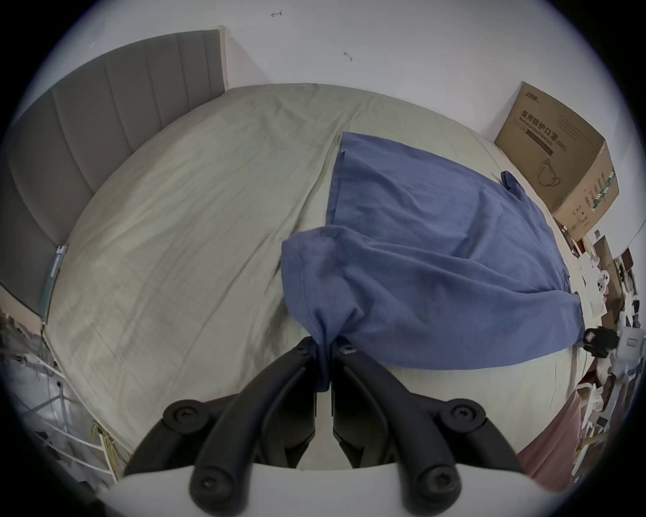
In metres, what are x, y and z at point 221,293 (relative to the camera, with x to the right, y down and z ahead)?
(-0.086, 0.028, 0.146)

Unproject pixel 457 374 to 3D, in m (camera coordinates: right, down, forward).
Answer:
(0.123, 0.106, 0.126)

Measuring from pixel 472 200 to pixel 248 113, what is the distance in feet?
1.719

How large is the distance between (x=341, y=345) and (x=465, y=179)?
37.6 centimetres

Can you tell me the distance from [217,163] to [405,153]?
12.41 inches

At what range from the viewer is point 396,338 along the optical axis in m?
0.127

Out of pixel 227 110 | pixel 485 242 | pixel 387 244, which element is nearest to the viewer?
pixel 387 244

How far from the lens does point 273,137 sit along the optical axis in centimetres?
28.6

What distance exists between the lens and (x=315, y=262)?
0.145 m

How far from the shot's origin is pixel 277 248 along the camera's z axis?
0.171 meters

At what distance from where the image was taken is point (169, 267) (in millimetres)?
152

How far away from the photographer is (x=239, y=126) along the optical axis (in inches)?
12.42

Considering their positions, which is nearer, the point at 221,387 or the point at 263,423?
the point at 263,423

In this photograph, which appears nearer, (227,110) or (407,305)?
(407,305)

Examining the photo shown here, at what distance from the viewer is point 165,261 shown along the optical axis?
6.07 inches

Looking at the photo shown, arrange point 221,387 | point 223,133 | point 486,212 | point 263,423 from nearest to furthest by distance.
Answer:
point 263,423 < point 221,387 < point 486,212 < point 223,133

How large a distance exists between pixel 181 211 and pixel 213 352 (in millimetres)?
172

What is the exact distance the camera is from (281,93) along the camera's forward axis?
499 millimetres

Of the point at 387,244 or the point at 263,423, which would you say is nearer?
the point at 263,423

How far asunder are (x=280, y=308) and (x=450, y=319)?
143mm

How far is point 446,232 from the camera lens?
0.654ft

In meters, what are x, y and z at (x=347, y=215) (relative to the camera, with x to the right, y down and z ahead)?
(0.026, -0.046, 0.196)

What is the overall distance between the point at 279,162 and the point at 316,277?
19.1 centimetres
